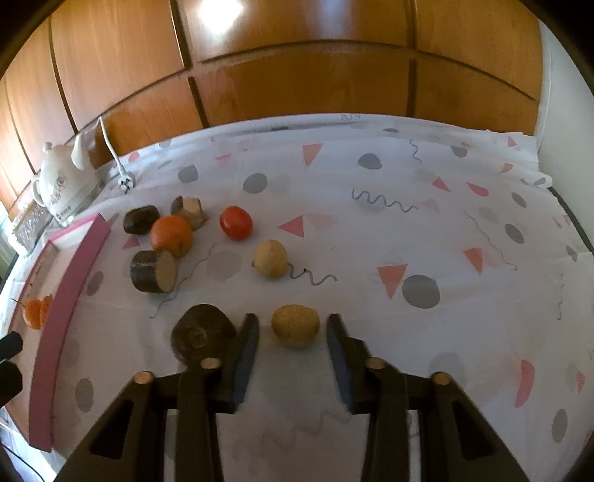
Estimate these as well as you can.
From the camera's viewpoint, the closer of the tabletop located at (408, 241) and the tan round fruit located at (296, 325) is the tan round fruit.
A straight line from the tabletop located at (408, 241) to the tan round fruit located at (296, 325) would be 4.7 inches long.
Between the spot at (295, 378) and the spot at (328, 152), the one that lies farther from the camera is the spot at (328, 152).
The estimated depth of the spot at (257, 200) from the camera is 9.1 inches.
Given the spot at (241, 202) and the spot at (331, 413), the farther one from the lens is the spot at (241, 202).
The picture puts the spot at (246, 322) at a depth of 4.2 inches.
